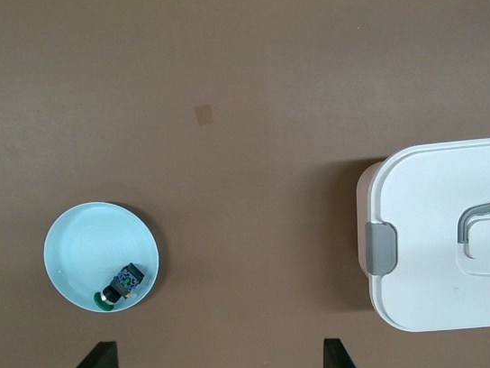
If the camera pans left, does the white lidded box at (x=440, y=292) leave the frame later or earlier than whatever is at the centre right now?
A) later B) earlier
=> B
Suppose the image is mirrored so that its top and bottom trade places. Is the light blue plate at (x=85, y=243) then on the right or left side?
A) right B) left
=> B
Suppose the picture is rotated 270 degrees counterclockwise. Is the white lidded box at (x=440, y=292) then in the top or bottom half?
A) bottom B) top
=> A
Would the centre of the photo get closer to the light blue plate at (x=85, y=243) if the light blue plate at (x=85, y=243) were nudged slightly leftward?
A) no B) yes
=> A
